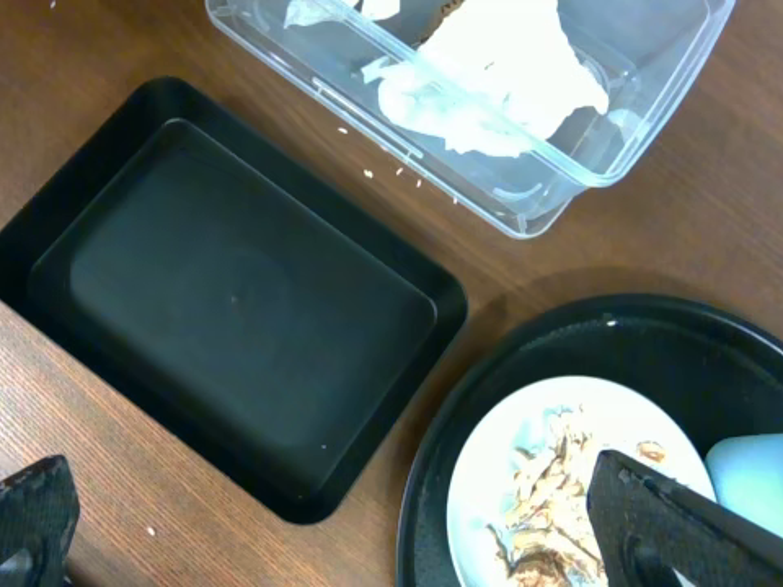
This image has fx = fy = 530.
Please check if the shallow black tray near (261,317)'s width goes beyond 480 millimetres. no
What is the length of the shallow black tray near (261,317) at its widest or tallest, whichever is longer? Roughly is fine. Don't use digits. two hundred seventy-eight millimetres
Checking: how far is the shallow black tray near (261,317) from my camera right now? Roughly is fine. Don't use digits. three hundred seventy-four millimetres
